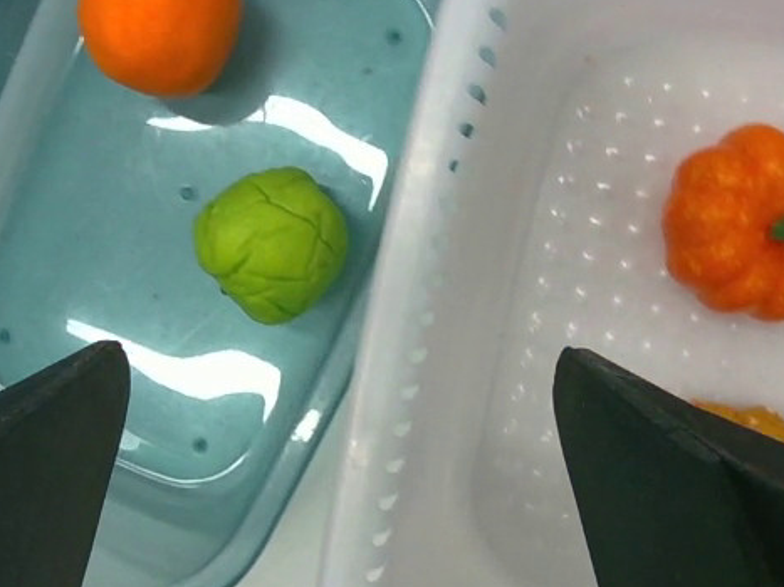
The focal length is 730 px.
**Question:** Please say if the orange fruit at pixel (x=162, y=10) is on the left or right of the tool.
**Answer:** Left

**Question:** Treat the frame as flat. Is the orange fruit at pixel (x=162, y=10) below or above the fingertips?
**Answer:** Above

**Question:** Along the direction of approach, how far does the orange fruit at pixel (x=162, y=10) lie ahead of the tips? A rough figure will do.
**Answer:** About 21 cm

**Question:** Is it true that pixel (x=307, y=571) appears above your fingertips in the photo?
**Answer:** No

